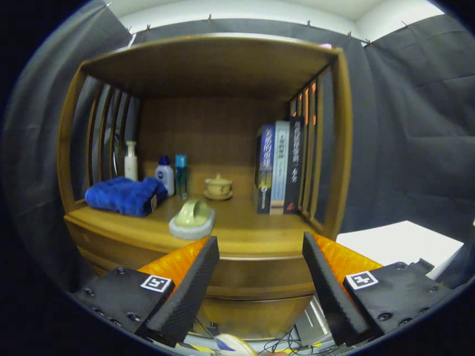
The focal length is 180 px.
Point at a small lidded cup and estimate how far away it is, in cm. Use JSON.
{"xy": [219, 186], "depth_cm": 52.3}
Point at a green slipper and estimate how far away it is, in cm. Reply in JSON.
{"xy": [192, 218], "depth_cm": 28.8}
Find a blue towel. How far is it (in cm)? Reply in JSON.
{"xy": [123, 194], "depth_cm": 30.1}
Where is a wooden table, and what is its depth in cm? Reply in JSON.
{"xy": [245, 235], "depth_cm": 30.6}
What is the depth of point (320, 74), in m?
0.34
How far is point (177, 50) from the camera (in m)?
0.25
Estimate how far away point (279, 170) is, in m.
0.43
